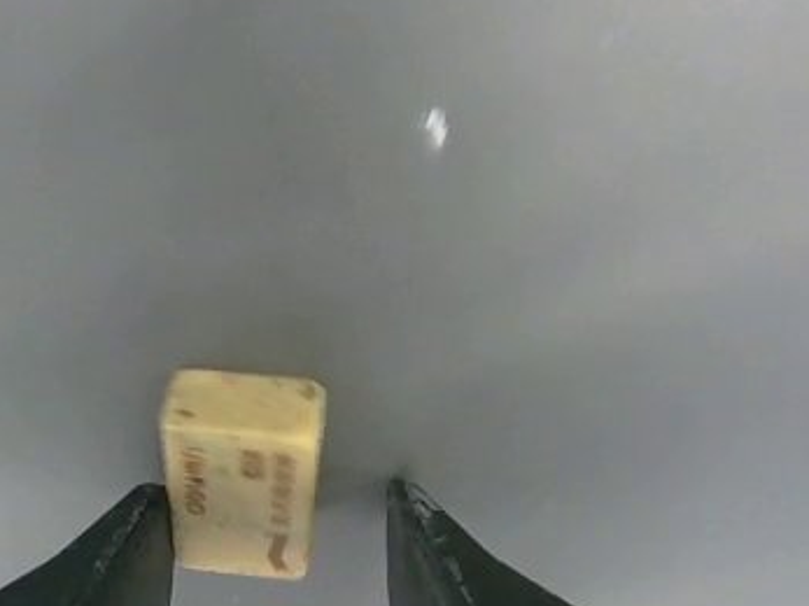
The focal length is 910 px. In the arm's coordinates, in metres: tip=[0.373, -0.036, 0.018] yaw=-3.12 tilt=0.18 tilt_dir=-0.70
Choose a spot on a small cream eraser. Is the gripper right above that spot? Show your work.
Small cream eraser: at (245, 474)
Going straight down, the gripper lands at: (276, 507)
Error right in the picture ≈ -0.004 m
Error up in the picture ≈ 0.015 m
Picture right, in the arm's axes = (cos(yaw), sin(yaw)) = (cos(-3.12), sin(-3.12)) = (-1.000, -0.022)
Picture up, in the arm's axes = (-sin(yaw), cos(yaw)) = (0.022, -1.000)
Move = error right * picture right + error up * picture up = -0.004 * (-1.000, -0.022) + 0.015 * (0.022, -1.000) = (0.004, -0.015) m
Target = tip + move = (0.373, -0.036) + (0.004, -0.015) = (0.377, -0.051) m
Distance to move = sqrt(0.004^2 + (-0.015)^2) = 0.016 m
Lined up (within 0.02 m)? 0.016 < 0.02, so yes
